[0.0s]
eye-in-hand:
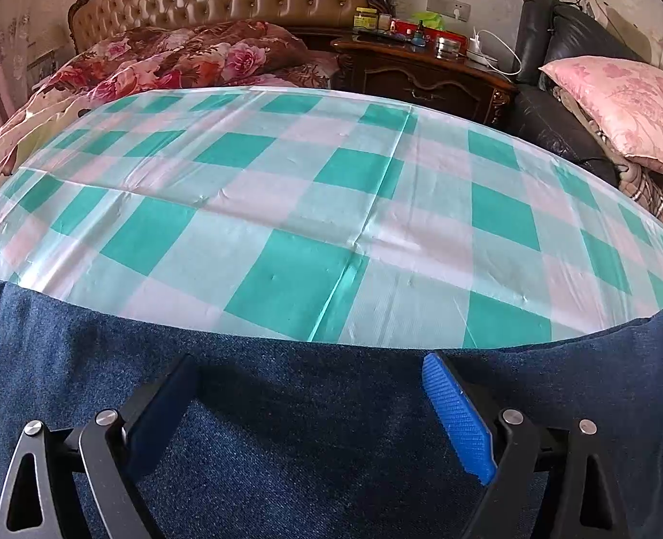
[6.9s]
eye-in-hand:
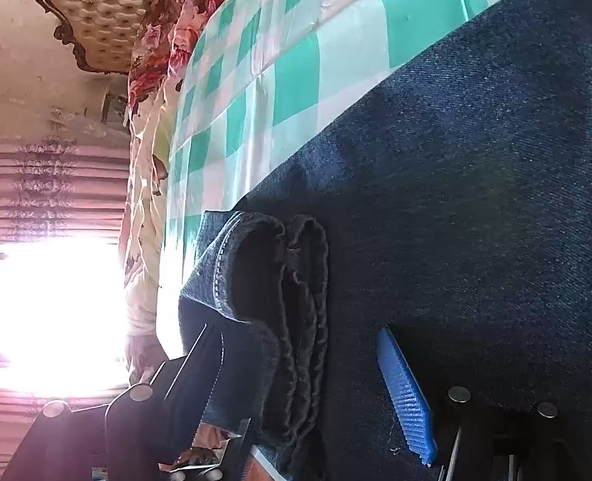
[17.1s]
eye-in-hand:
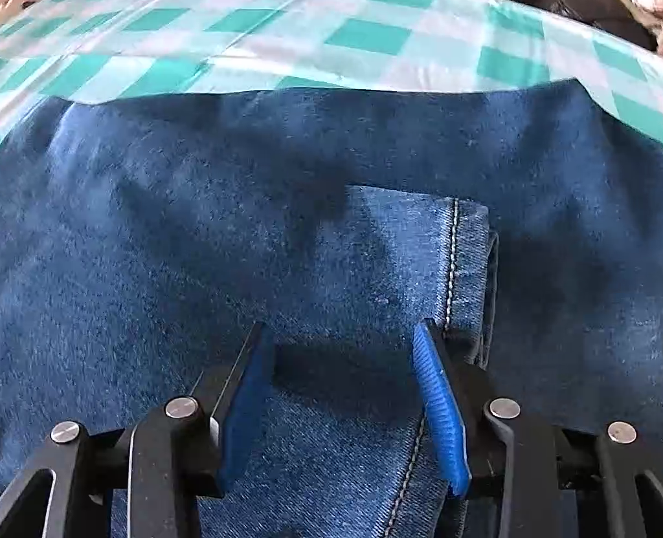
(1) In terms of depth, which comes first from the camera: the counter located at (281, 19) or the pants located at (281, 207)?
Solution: the pants
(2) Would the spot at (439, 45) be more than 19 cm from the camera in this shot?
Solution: yes
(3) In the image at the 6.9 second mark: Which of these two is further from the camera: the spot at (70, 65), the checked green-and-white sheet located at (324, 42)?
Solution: the spot at (70, 65)
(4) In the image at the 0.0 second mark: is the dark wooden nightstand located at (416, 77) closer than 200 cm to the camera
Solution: yes
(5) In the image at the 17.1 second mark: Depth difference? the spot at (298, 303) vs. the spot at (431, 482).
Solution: about 3.5 cm
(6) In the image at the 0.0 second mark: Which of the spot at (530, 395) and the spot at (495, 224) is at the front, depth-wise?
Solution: the spot at (530, 395)
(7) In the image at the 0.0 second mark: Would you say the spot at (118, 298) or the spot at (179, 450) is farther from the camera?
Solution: the spot at (118, 298)
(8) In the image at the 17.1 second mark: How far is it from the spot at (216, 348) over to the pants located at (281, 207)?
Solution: about 5.9 cm
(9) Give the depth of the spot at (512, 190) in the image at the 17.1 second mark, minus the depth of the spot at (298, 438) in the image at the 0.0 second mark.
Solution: 6.7 cm
